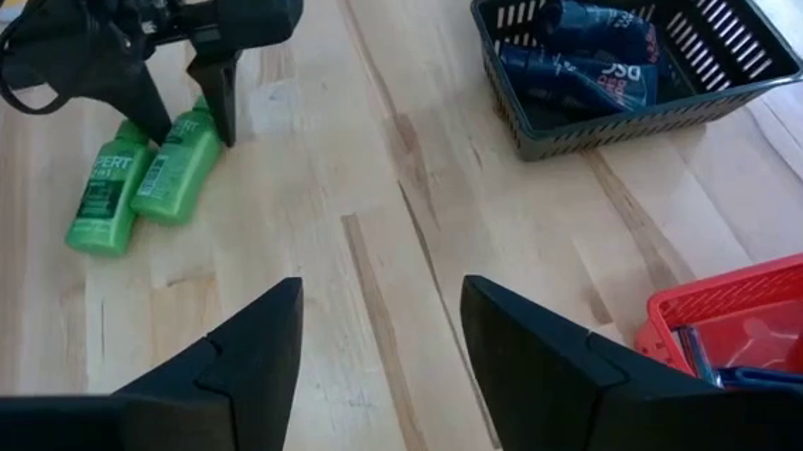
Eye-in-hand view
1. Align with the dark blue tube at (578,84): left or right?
Right, I think.
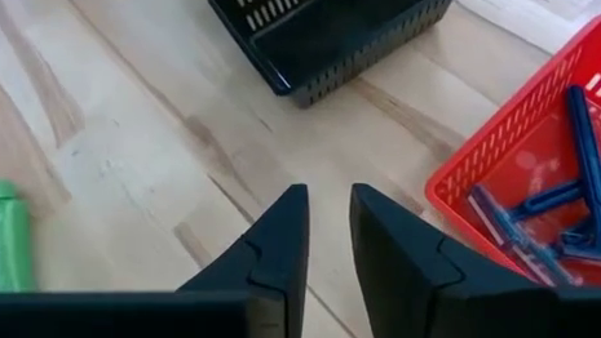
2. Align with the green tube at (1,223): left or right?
Left, I think.
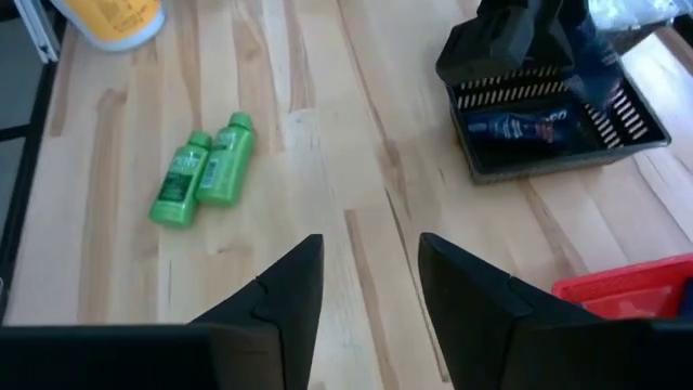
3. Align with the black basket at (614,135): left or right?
Right, I think.
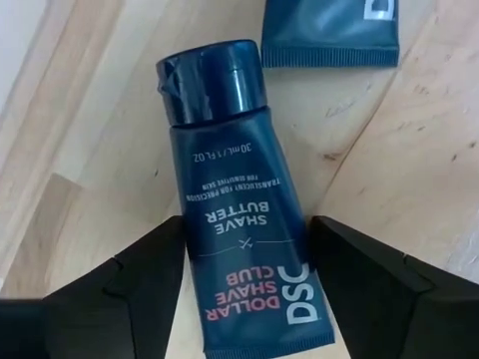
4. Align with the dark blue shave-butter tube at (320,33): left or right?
Right, I think.
